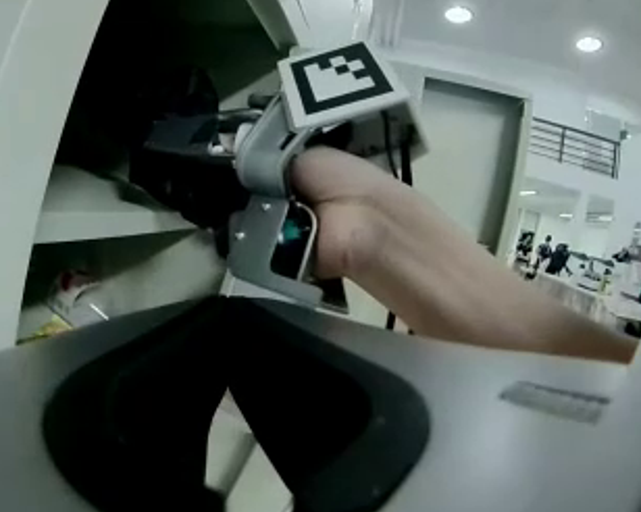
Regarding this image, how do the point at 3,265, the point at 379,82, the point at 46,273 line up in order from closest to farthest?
the point at 3,265
the point at 379,82
the point at 46,273

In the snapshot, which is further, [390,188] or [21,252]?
[390,188]

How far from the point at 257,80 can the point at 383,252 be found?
0.837ft

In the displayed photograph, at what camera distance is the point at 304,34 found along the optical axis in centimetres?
28.6

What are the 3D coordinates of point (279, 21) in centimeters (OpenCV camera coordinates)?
(-2.6, -21.2, 23.6)

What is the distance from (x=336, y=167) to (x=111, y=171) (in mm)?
335

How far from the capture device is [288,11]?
0.227 metres

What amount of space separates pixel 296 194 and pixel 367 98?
6.9 cm

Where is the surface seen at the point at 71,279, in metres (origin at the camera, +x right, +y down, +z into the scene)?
(-0.307, 0.052, 0.331)

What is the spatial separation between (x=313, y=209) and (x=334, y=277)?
45 mm

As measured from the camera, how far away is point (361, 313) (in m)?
0.318

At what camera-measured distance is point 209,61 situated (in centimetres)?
31.6

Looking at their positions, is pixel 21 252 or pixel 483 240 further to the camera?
pixel 483 240

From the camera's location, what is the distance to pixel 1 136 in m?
0.057

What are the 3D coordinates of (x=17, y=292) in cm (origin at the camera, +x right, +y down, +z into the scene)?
(-10.8, 2.3, 8.6)

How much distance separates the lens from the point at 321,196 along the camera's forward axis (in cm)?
18.5

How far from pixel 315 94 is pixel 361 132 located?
3.8 cm

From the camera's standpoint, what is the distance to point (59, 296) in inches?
12.58

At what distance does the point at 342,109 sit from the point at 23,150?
0.149 m

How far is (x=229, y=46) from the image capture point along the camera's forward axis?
1.017ft

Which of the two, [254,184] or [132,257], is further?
[132,257]

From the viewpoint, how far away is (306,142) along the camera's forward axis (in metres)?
0.177

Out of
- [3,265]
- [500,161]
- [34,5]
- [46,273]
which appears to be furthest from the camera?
[46,273]
